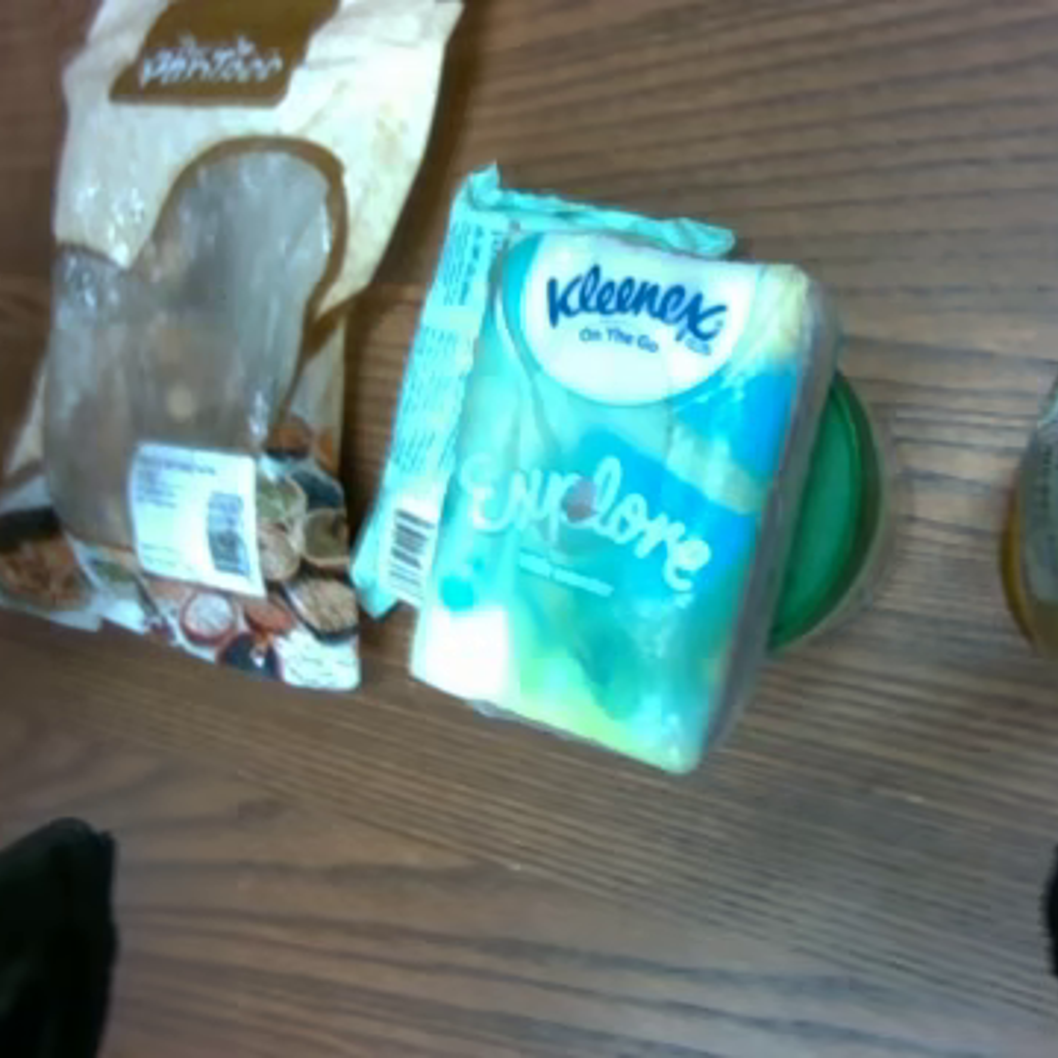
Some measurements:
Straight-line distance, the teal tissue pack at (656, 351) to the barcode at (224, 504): 16.8 cm.
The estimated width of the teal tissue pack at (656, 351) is 5.4 cm.
